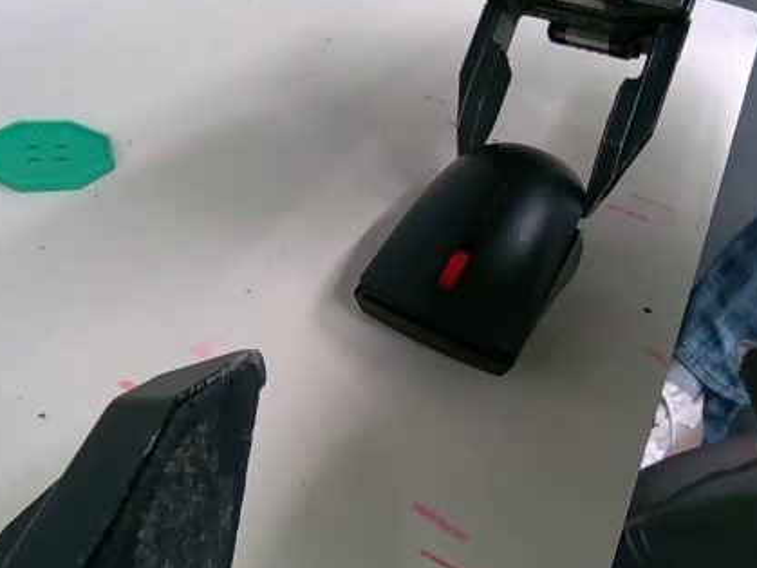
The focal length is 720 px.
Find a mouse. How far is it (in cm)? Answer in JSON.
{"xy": [485, 248], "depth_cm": 24.2}
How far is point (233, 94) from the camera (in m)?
0.338
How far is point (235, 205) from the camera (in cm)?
26.9
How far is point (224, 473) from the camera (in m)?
0.087
